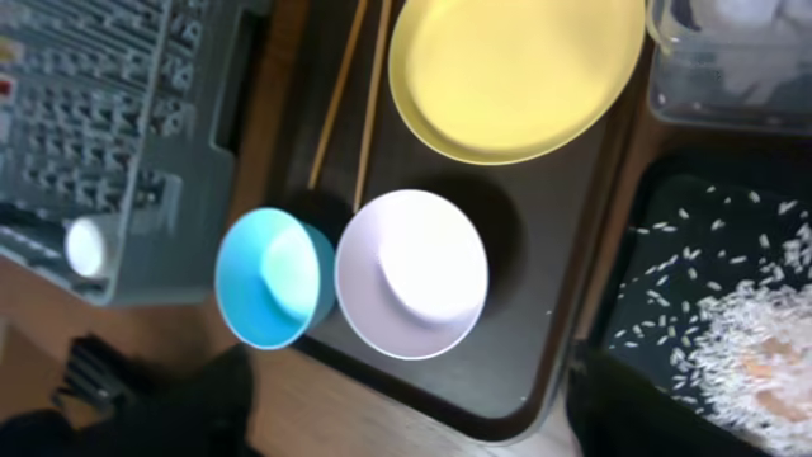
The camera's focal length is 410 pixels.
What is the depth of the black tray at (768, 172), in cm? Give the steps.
Actual span ≈ 15.1 cm
Edges: (635, 369), (753, 152)
Span in the image = √((753 − 635)² + (369 − 152)²) = 247 px
Distance = focal length × actual span / span in the image = 410 × 15.1 / 247 = 25.1 cm
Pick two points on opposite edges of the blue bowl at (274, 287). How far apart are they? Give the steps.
Actual span ≈ 11.8 cm
Edges: (275, 210), (275, 348)
Span in the image = 348 − 210 = 138 px
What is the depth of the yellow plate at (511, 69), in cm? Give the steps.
Actual span ≈ 17.6 cm
Edges: (390, 82), (627, 82)
Span in the image = 627 − 390 = 237 px
Distance = focal length × actual span / span in the image = 410 × 17.6 / 237 = 30.4 cm
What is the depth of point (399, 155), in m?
0.354
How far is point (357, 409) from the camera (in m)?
0.359
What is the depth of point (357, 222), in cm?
31.7
